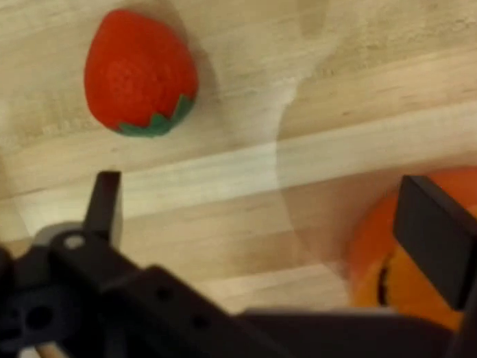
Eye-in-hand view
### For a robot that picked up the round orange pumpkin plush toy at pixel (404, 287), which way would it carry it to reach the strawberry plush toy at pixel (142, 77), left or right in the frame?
left

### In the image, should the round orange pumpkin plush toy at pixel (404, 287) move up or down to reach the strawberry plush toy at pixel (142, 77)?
up

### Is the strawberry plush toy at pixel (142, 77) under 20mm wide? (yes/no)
no

